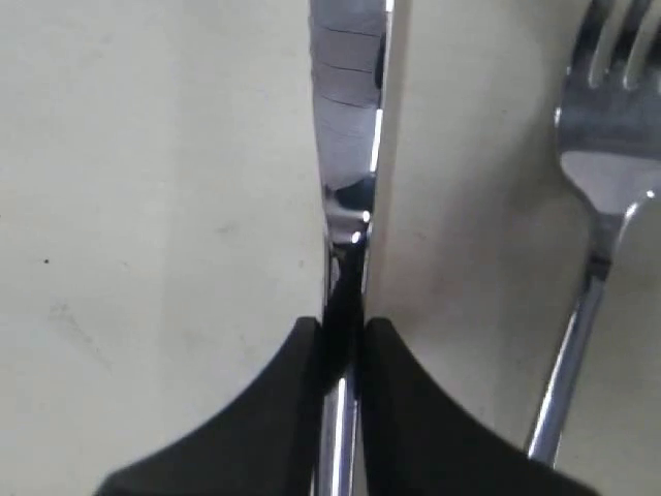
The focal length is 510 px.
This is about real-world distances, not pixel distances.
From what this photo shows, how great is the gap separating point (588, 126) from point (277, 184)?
0.07m

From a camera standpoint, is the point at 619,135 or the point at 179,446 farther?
the point at 619,135

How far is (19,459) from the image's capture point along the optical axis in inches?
7.13

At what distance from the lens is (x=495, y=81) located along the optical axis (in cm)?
11.2

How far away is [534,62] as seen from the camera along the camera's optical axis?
0.359 feet

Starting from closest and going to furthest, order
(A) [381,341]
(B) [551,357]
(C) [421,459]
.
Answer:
(C) [421,459], (A) [381,341], (B) [551,357]

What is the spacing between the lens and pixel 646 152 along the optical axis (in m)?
0.11

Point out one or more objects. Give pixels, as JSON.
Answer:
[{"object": "knife", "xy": [350, 103]}]

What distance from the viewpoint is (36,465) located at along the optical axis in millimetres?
179

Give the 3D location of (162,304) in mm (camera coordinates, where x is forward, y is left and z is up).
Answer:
(149, 48, -22)

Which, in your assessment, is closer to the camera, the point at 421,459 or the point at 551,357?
the point at 421,459

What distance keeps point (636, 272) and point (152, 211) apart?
12.2 cm

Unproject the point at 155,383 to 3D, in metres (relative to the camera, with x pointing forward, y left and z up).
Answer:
(0.157, 0.053, -0.048)

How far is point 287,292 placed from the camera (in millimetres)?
138

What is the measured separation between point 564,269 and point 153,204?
106 mm

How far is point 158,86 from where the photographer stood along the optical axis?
131 mm

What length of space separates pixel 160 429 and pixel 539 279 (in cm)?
12.2

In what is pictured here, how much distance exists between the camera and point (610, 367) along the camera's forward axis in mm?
123
